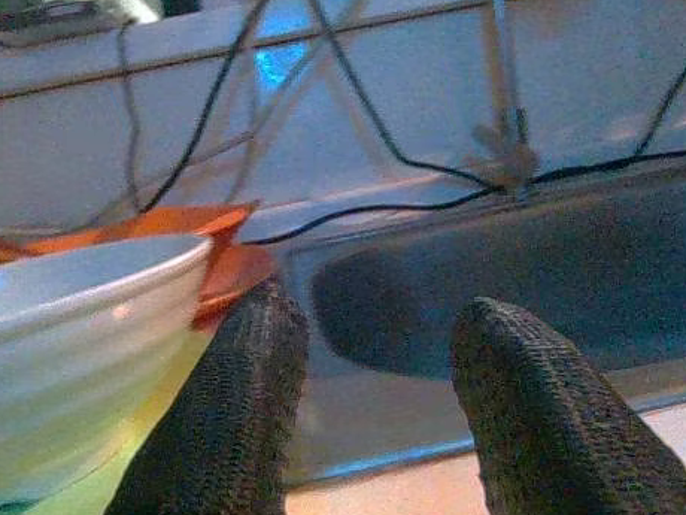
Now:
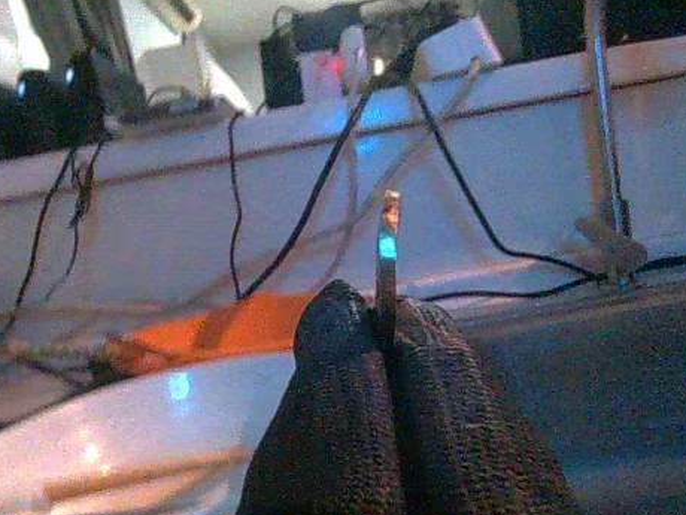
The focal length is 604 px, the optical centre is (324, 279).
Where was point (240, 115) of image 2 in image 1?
[132, 23]
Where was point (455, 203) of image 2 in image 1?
[357, 116]
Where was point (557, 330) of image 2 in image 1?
[453, 237]
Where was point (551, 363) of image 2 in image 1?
[447, 269]
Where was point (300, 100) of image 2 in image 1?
[196, 8]
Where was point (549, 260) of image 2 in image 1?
[449, 171]
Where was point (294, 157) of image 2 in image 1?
[190, 69]
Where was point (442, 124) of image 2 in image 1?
[339, 34]
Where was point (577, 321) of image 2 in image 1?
[473, 228]
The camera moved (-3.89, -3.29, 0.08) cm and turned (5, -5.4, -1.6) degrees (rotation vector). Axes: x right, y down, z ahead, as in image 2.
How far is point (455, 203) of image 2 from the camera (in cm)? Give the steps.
In image 1: (357, 116)
Lens distortion: small
Without the rotation = (357, 116) rotated by (-5, 5.4, 1.6) degrees = (417, 172)
Parallax in x = 417 − 455 = -38 px
Pixels from centre = 417 − 324 = 93 px
Depth = (focal length × move right − pixels from centre × move ahead) ÷ parallax = (604 × (-3.89) − 93 × 0.08) ÷ (-38) = (-2349.56 − 7.44) ÷ (-38) = -2357 ÷ (-38) = 62.0 cm
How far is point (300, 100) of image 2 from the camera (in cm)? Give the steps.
In image 1: (196, 8)
Lens distortion: small
Without the rotation = (196, 8) rotated by (-5, 5.4, 1.6) degrees = (264, 70)
Parallax in x = 264 − 300 = -36 px
Pixels from centre = 264 − 324 = -60 px
Depth = (focal length × move right − pixels from centre × move ahead) ÷ parallax = (604 × (-3.89) − (-60) × 0.08) ÷ (-36) = (-2349.56 − (-4.8)) ÷ (-36) = -2344.76 ÷ (-36) = 65.1 cm
